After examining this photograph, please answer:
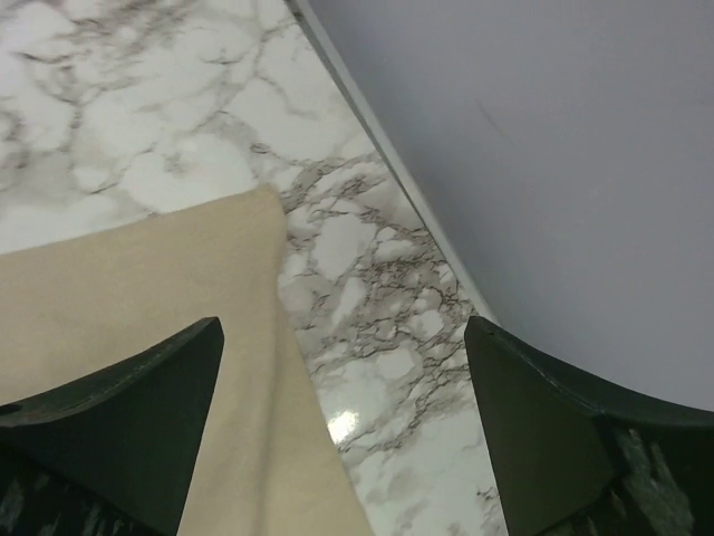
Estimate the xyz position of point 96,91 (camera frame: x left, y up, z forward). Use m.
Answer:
(0.178, 0.121, 0.292)

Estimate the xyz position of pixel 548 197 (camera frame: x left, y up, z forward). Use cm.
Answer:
(-12.9, 5.0, 30.0)

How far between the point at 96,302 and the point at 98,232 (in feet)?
0.148

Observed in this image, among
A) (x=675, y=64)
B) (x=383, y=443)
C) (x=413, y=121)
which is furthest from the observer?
(x=413, y=121)

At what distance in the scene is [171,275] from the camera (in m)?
0.296

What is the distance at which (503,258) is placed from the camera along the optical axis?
367 mm

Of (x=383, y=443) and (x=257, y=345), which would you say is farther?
(x=383, y=443)

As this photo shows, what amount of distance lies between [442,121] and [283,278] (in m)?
0.174

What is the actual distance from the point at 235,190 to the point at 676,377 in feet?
1.084

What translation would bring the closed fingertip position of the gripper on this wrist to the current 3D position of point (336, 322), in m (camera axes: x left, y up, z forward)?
(0.012, -0.020, 0.183)

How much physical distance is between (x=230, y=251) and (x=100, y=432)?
0.783ft

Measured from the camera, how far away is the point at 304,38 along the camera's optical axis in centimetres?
35.0

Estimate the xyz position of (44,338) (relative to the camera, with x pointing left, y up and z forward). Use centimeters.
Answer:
(19.4, -4.2, 26.6)

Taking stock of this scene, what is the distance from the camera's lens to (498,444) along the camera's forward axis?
0.384ft

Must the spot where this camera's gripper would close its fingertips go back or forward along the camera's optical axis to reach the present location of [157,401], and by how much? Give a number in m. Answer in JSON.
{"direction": "back", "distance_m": 0.046}

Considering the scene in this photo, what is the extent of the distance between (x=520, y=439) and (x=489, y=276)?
0.291 m

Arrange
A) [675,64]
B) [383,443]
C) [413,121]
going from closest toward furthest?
[675,64], [383,443], [413,121]

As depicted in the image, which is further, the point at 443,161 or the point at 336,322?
the point at 443,161

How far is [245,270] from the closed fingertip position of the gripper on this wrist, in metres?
0.182

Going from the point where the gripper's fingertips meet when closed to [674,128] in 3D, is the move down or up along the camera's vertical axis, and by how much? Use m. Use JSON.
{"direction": "up", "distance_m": 0.090}

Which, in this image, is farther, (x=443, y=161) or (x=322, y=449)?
(x=443, y=161)

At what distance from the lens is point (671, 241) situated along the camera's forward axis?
247mm

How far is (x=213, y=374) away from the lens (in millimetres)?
142

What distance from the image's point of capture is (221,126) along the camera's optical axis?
31.9cm

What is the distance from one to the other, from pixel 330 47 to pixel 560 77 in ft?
0.640

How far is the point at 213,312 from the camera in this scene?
11.91 inches

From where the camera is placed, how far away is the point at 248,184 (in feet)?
1.052
